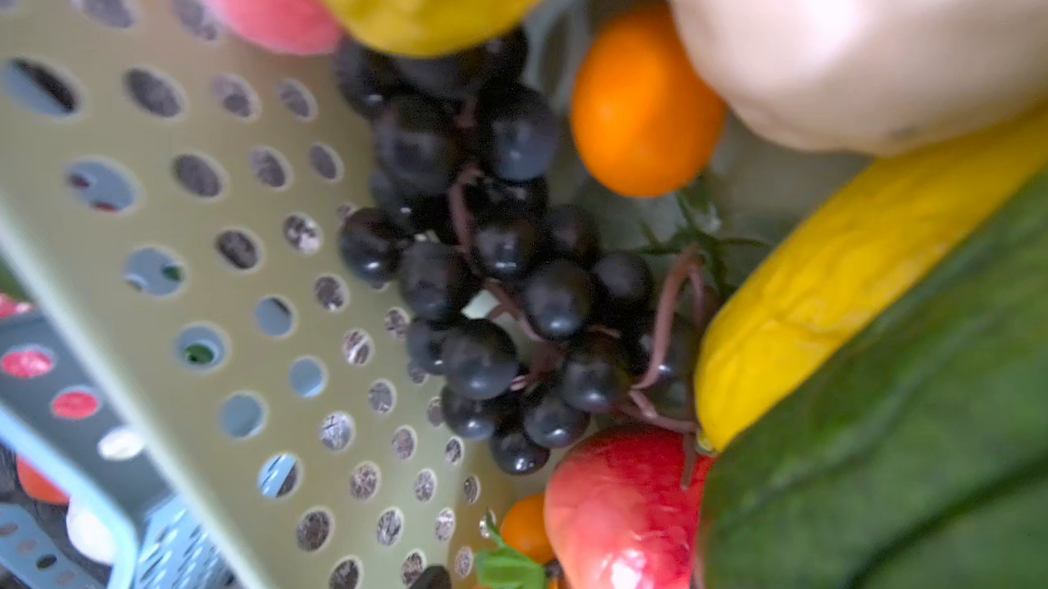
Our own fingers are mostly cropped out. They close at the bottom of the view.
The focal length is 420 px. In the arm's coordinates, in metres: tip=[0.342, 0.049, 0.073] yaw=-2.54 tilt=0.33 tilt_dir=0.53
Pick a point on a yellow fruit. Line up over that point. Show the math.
Yellow fruit: pixel (400, 26)
Going straight down, the gripper lands at: (581, 550)
Offset right in the image ~ -0.026 m
Offset up in the image ~ 0.099 m
Image right, in the arm's axes = (cos(yaw), sin(yaw)) = (cos(-2.54), sin(-2.54)) = (-0.824, -0.566)
Image up, in the arm's axes = (-sin(yaw), cos(yaw)) = (0.566, -0.824)
Move = offset right * image right + offset up * image up = -0.026 * (-0.824, -0.566) + 0.099 * (0.566, -0.824) = (0.077, -0.067) m
Target = tip + move = (0.342, 0.049) + (0.077, -0.067) = (0.419, -0.018) m
Length of the move = sqrt(0.077**2 + (-0.067)**2) = 0.102 m
Lined up to begin with (within 0.02 m)? 0.102 >= 0.02, so no
